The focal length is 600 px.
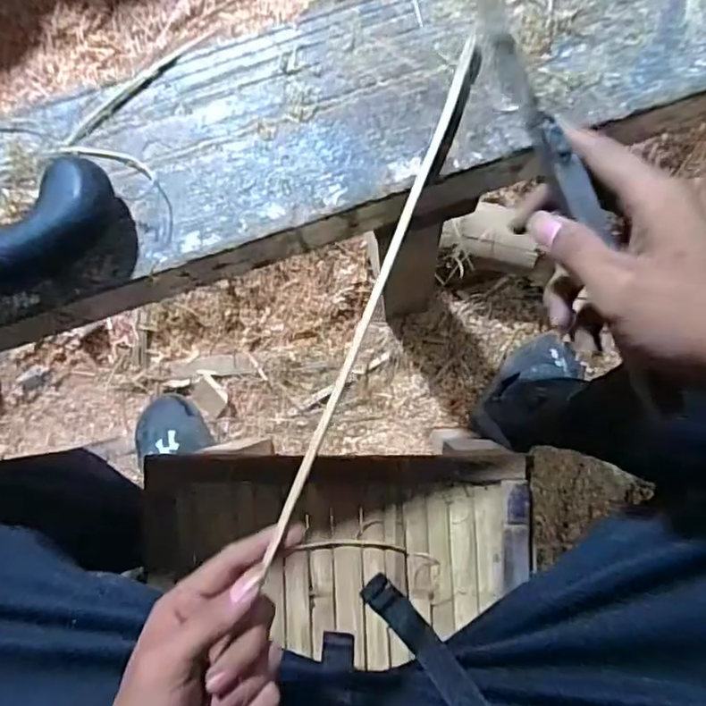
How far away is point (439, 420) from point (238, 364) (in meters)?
0.305

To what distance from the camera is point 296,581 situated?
1.748 feet

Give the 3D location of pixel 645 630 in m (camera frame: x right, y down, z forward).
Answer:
(0.181, 0.171, 0.372)

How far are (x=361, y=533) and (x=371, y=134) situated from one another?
0.341 metres

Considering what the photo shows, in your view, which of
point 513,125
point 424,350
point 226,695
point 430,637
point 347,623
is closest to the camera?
point 226,695

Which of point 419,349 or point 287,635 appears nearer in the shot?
point 287,635

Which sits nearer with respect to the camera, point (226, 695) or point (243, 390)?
point (226, 695)

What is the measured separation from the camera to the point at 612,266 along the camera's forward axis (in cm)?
26.9

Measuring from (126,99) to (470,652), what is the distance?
42.4cm

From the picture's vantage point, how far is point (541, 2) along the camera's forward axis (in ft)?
1.165

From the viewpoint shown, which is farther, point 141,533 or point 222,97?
point 141,533

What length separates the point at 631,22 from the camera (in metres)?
0.353

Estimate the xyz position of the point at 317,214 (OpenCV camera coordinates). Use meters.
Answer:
(-0.021, -0.081, 0.353)

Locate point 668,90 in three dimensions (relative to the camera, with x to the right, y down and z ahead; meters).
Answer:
(0.182, -0.151, 0.347)

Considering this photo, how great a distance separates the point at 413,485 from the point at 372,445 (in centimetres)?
34.1

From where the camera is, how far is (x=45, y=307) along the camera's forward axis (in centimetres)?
36.1

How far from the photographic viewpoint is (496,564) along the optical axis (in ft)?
1.715

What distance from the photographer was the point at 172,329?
0.880 meters

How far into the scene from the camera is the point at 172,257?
35.7cm

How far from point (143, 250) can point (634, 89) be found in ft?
0.986

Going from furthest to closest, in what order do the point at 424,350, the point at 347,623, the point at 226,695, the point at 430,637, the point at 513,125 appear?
the point at 424,350 → the point at 347,623 → the point at 430,637 → the point at 513,125 → the point at 226,695

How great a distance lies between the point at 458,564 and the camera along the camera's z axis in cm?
53.0

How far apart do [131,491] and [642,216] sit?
0.462m
